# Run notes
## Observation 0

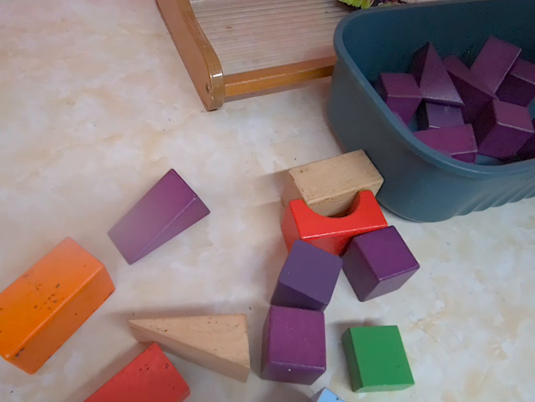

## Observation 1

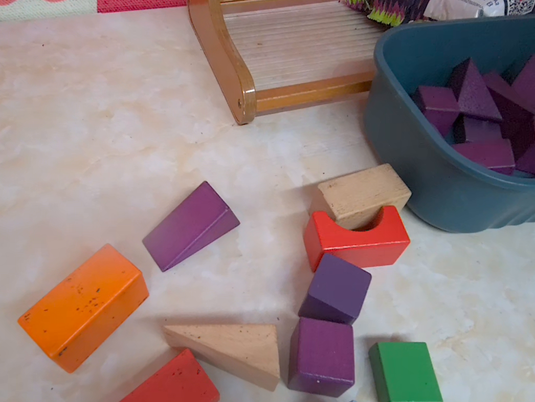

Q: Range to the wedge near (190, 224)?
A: 9.1 in
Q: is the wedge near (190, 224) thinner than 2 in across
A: yes
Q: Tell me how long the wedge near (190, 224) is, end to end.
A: 2.3 in
